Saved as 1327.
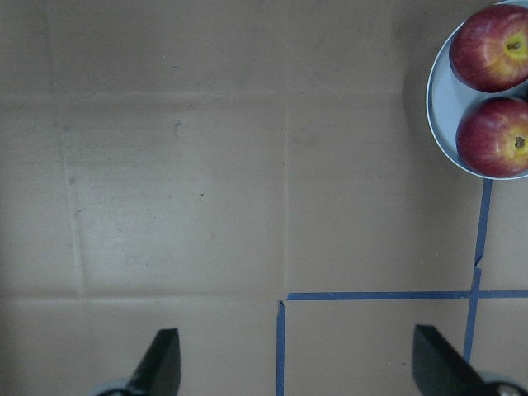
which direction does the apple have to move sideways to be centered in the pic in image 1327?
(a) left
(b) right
(a) left

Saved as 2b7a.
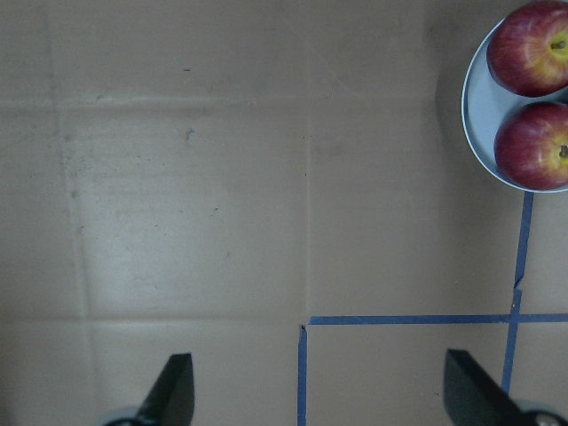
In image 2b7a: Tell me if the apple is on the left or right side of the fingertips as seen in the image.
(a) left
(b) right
(b) right

